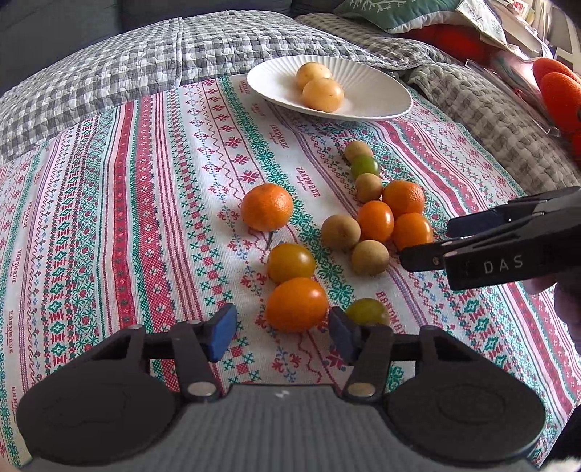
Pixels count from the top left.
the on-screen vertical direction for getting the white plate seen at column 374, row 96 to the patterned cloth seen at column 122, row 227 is down
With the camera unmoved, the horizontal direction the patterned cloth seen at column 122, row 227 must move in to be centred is right.
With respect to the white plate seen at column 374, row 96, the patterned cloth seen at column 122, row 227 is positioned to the left in the frame.
